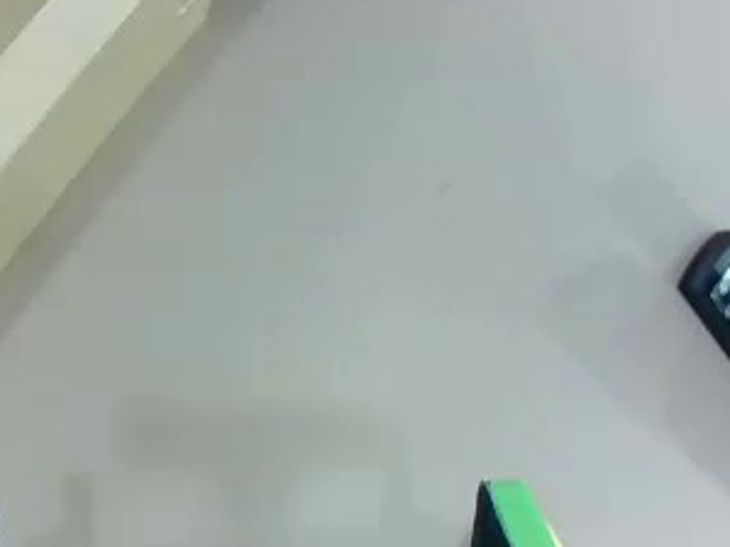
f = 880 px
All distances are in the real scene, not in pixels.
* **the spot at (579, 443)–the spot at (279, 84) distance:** 6.2 inches
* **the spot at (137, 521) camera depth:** 9.7 inches
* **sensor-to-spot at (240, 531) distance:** 10.1 inches
